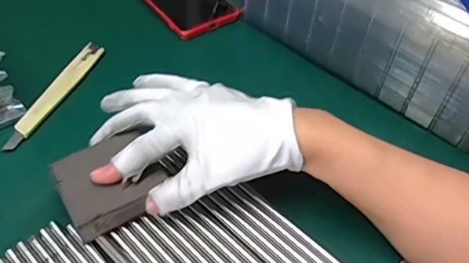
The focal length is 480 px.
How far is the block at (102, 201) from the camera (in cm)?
34.6
